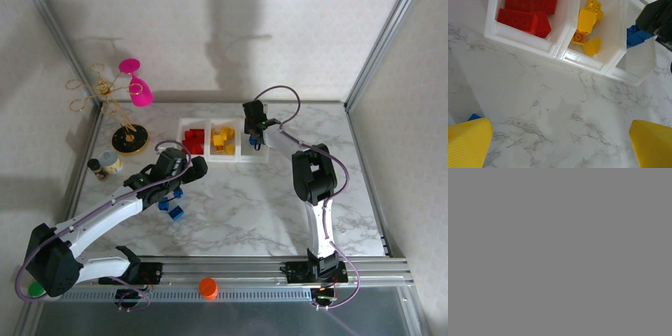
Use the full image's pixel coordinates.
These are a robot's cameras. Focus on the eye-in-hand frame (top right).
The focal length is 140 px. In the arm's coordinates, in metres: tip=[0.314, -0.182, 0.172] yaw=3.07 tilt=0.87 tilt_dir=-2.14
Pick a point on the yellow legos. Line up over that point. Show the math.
Yellow legos: pixel (586, 22)
Spot straight below the gripper: (515, 118)
Offset right in the image ≈ 0.107 m
Offset up in the image ≈ 0.180 m
Image right, in the arm's axes = (cos(yaw), sin(yaw)) = (cos(3.07), sin(3.07)) = (-0.997, 0.072)
Image up, in the arm's axes = (-sin(yaw), cos(yaw)) = (-0.072, -0.997)
Move = offset right * image right + offset up * image up = 0.107 * (-0.997, 0.072) + 0.180 * (-0.072, -0.997) = (-0.120, -0.172) m
New position = tip + move = (0.314, -0.182) + (-0.120, -0.172) = (0.194, -0.354) m
Distance to move = sqrt((-0.120)^2 + (-0.172)^2) = 0.210 m
Lined up to begin with (within 0.02 m)? 0.210 >= 0.02, so no
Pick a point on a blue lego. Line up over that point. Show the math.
Blue lego: pixel (633, 35)
Spot straight below the gripper: (515, 118)
Offset right in the image ≈ 0.251 m
Offset up in the image ≈ 0.196 m
Image right, in the arm's axes = (cos(yaw), sin(yaw)) = (cos(3.07), sin(3.07)) = (-0.997, 0.072)
Image up, in the arm's axes = (-sin(yaw), cos(yaw)) = (-0.072, -0.997)
Move = offset right * image right + offset up * image up = 0.251 * (-0.997, 0.072) + 0.196 * (-0.072, -0.997) = (-0.264, -0.177) m
New position = tip + move = (0.314, -0.182) + (-0.264, -0.177) = (0.050, -0.359) m
Distance to move = sqrt((-0.264)^2 + (-0.177)^2) = 0.318 m
Lined up to begin with (within 0.02 m)? 0.318 >= 0.02, so no
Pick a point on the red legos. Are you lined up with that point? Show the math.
Red legos: pixel (523, 19)
Spot straight below the gripper: (515, 118)
Offset right in the image ≈ -0.009 m (measured parallel to the ground, though from here the point appears right of the landing spot)
Offset up in the image ≈ 0.156 m
Image right, in the arm's axes = (cos(yaw), sin(yaw)) = (cos(3.07), sin(3.07)) = (-0.997, 0.072)
Image up, in the arm's axes = (-sin(yaw), cos(yaw)) = (-0.072, -0.997)
Move = offset right * image right + offset up * image up = -0.009 * (-0.997, 0.072) + 0.156 * (-0.072, -0.997) = (-0.002, -0.156) m
New position = tip + move = (0.314, -0.182) + (-0.002, -0.156) = (0.312, -0.338) m
Distance to move = sqrt((-0.002)^2 + (-0.156)^2) = 0.156 m
Lined up (within 0.02 m)? 0.156 >= 0.02, so no
